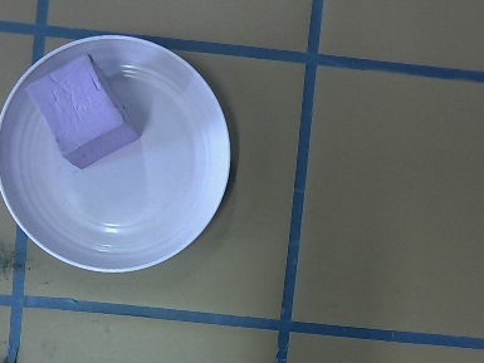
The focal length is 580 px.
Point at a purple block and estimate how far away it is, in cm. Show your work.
Pixel: (87, 122)
Opposite edges: (58, 68), (106, 154)
Span in pixels = √((106 - 58)² + (154 - 68)²) = 98 px
True span ≈ 7.7 cm
Distance from the camera = focal length × true span / span in pixels = 580 × 7.7 / 98 = 45.6 cm
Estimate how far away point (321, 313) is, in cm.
52.5
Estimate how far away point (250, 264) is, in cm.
52.2
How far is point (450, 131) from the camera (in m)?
0.520
